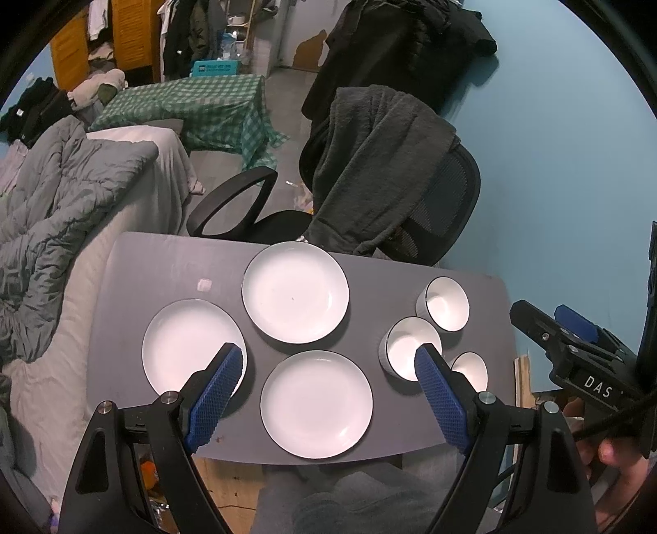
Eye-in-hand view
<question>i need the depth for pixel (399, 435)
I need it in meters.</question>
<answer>0.353 metres.</answer>
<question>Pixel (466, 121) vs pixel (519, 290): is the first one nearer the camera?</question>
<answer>No.</answer>
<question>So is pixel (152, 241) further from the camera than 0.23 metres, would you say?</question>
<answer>Yes.</answer>
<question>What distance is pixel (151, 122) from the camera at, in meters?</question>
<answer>0.948 metres.</answer>
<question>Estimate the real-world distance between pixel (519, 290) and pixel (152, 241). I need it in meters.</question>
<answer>0.850 metres.</answer>
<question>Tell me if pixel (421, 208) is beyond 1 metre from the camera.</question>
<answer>No.</answer>
